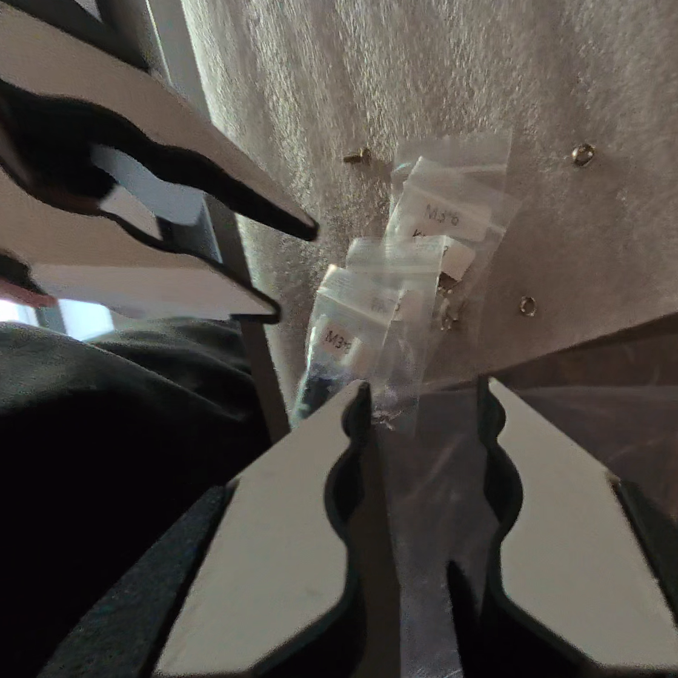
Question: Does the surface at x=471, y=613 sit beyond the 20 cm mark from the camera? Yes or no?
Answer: no

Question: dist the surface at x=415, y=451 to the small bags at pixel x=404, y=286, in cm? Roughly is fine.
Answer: around 6 cm

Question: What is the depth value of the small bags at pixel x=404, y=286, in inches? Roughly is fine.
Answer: around 6 in

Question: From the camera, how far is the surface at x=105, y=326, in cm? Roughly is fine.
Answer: around 127 cm

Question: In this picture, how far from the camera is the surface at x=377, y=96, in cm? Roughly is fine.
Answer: around 18 cm

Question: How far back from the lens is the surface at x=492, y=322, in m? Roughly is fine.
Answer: around 0.15 m

